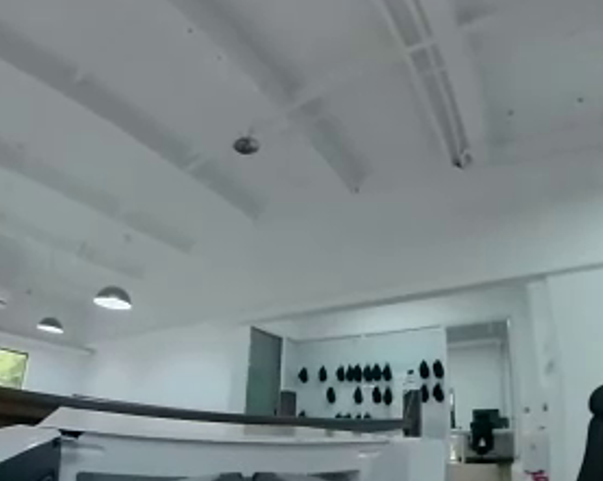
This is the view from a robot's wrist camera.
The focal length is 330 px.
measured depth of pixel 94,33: 7.5 feet.
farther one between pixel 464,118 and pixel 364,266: Pixel 364,266.
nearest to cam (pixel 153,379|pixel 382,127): Pixel 382,127.
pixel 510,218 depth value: 9.7 feet.
